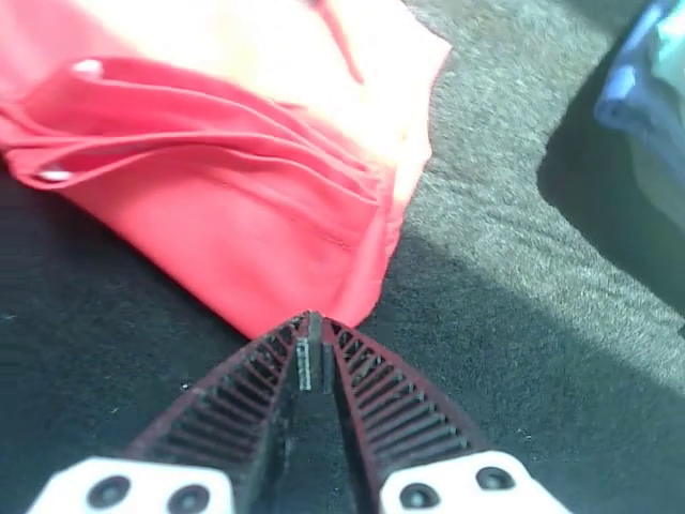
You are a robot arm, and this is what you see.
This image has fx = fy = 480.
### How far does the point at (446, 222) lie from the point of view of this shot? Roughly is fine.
8 in

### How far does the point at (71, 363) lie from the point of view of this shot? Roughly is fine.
8 in

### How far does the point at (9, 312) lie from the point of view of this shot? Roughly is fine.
7 in

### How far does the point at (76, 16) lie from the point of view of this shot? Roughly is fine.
7 in

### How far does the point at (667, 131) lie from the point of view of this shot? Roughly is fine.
7 in

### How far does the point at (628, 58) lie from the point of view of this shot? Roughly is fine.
7 in

